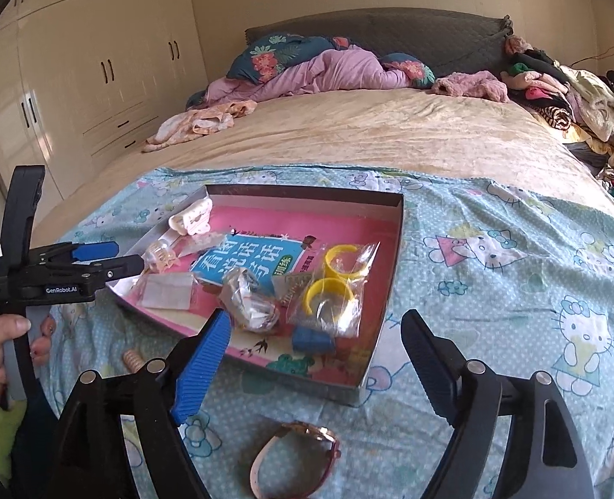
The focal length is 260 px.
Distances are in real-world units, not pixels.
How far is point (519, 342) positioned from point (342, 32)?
6.994ft

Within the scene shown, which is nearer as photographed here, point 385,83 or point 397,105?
point 397,105

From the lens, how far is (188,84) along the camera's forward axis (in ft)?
7.11

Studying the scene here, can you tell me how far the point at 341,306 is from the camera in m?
0.18

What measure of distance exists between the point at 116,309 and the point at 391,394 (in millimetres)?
304

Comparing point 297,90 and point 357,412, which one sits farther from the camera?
point 297,90

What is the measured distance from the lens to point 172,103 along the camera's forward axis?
2.08 metres

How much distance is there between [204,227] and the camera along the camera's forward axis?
345 millimetres

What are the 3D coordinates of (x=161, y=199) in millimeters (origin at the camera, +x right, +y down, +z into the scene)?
(-299, -101, 471)

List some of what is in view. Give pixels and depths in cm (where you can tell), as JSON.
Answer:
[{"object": "pink-strapped watch", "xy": [292, 464], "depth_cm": 13.5}, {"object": "crumpled silver packet", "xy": [249, 301], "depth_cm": 20.3}, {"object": "pearl hair clip", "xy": [160, 257], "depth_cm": 27.2}, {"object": "wardrobe", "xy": [83, 76]}, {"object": "shallow box", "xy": [392, 263]}]

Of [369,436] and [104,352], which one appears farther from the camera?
[104,352]

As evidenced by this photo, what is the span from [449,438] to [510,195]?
1.115 feet

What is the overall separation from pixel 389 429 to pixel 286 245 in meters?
0.21

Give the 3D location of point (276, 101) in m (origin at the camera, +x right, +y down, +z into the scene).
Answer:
(-0.165, -0.763, 1.201)

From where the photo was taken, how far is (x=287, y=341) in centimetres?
20.4

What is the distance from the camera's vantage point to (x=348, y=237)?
295mm

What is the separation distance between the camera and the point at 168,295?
24.4 cm

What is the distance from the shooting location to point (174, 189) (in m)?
0.50
